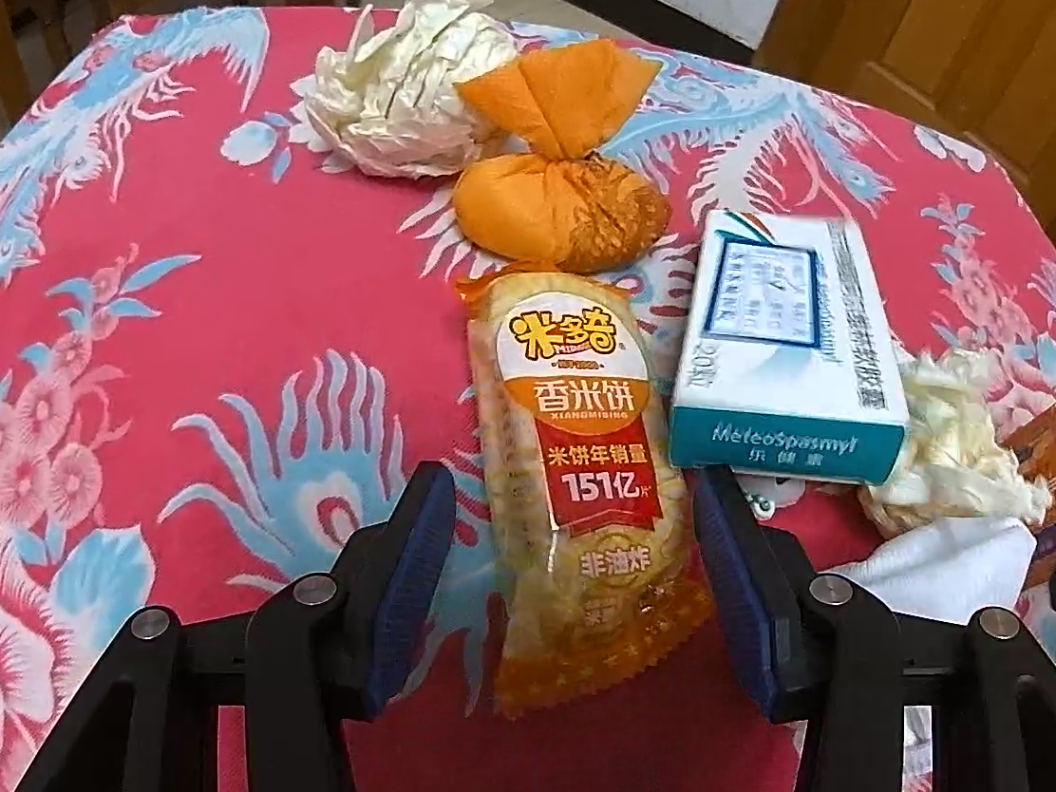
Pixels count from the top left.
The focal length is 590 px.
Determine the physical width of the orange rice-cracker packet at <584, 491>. 0.041 m
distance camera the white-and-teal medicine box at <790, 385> 0.114 m
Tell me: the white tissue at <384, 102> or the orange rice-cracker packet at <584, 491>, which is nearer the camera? The orange rice-cracker packet
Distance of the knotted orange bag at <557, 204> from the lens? 0.161 m
